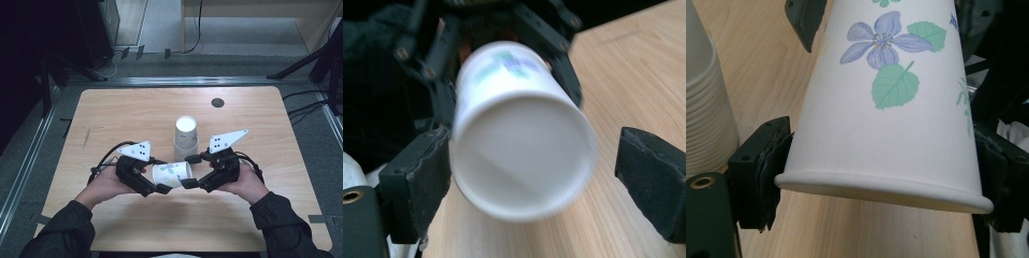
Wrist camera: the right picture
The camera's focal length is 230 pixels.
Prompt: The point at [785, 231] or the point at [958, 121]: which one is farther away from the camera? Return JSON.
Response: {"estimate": "point at [785, 231]"}

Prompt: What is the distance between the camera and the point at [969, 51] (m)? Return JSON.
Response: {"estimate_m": 0.105}

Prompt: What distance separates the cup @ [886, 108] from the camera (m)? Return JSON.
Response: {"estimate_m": 0.065}

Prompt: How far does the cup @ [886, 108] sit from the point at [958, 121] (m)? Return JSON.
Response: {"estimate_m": 0.023}

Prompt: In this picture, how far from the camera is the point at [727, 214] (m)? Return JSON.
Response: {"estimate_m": 0.055}

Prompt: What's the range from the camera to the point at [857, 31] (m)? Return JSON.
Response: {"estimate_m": 0.078}

